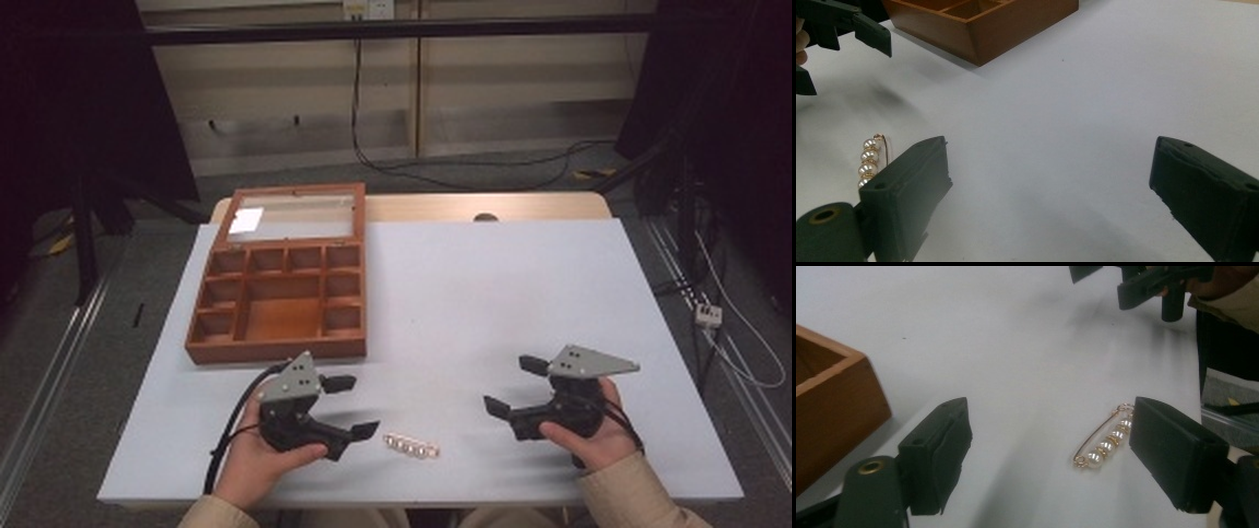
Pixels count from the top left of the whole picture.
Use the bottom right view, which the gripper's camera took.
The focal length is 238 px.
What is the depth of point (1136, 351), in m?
0.27
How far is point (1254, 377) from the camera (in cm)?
137.5
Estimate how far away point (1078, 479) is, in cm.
15.2
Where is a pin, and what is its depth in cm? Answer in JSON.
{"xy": [1105, 443], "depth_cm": 17.3}
